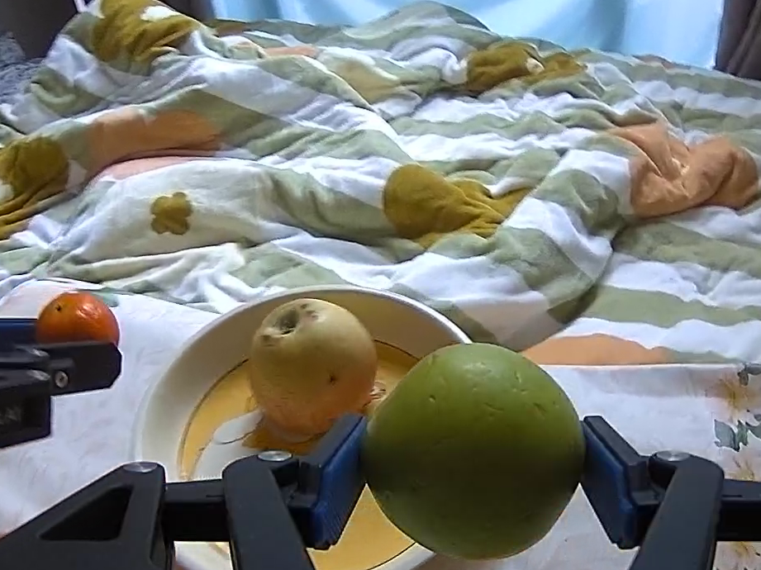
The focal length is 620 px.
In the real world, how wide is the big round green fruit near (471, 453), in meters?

0.043

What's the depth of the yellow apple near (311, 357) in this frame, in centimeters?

29.8

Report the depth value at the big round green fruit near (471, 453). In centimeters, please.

11.2

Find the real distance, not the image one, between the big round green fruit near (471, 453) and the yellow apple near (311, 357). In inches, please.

8.0

